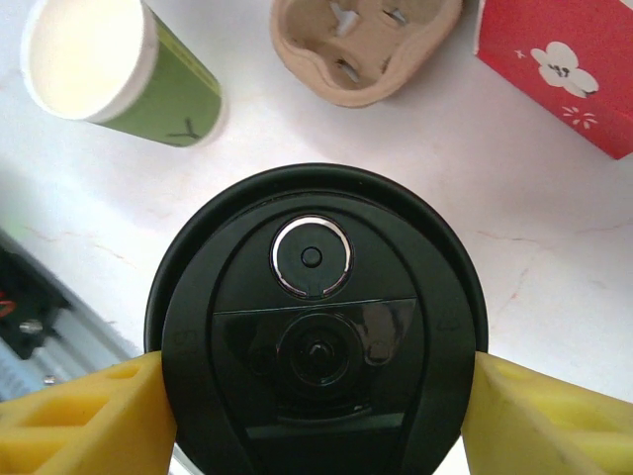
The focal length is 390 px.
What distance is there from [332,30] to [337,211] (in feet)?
0.774

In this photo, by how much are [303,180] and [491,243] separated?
18.5 cm

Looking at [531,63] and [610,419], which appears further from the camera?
[531,63]

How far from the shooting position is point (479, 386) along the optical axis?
0.082 metres

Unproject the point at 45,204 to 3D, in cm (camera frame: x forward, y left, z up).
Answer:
(36.7, 25.7, 3.2)

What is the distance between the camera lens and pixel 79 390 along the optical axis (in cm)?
7.3

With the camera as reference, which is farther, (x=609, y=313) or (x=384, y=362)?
(x=609, y=313)

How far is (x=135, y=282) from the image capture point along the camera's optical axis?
32.6 cm

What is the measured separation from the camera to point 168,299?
0.311ft

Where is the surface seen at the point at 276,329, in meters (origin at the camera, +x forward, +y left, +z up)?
(0.086, 0.008, -0.020)

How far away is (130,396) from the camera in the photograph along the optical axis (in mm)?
71

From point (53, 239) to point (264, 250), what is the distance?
1.172 ft

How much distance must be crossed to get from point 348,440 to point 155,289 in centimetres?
5.7

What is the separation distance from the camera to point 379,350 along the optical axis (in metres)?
0.086

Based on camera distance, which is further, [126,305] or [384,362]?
[126,305]

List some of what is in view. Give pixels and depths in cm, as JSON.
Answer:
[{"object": "black lid", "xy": [315, 298], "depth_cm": 8.7}]

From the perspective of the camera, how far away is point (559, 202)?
0.759ft

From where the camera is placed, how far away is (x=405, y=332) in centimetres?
8.6
